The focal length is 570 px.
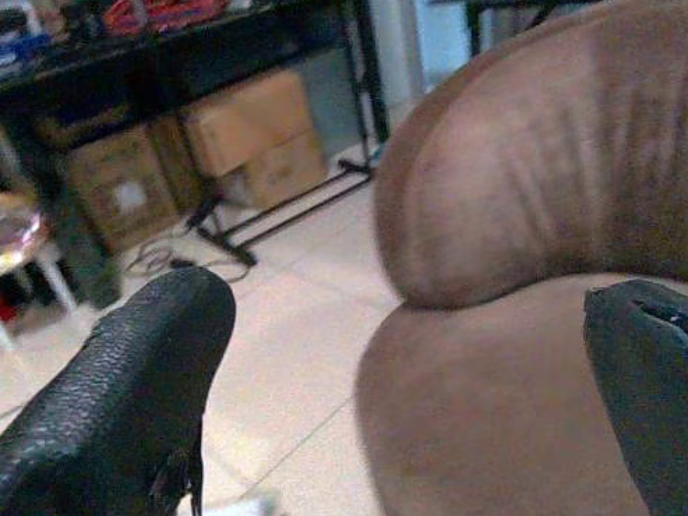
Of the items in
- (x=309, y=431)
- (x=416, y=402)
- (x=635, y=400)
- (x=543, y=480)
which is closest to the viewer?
(x=635, y=400)

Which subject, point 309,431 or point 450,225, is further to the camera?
point 309,431

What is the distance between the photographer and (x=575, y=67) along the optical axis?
2.472 feet

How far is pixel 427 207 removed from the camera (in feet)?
2.438

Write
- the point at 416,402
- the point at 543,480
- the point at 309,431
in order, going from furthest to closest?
the point at 309,431, the point at 416,402, the point at 543,480

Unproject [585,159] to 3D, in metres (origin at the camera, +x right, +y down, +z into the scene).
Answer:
(0.328, -0.133, 0.758)

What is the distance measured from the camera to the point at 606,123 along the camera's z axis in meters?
0.743

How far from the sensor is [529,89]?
757mm

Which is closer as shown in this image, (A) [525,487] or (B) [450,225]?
(A) [525,487]

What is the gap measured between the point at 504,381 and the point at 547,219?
0.263 meters

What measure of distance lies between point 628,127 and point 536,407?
1.298ft

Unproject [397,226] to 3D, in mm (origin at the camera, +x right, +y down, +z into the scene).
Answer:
(72, -42, 760)

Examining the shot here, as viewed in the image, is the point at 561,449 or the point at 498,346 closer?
the point at 561,449

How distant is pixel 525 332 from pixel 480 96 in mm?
317

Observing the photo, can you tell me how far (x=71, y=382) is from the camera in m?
0.065

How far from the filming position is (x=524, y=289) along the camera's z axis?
32.02 inches

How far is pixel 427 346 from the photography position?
2.407 feet

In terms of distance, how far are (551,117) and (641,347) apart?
2.453 feet

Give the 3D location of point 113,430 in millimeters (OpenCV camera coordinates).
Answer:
(-25, 19, 63)

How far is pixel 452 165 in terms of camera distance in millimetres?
742

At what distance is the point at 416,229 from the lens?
749mm

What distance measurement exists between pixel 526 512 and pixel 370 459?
18.9cm

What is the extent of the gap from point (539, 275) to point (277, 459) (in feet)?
2.067
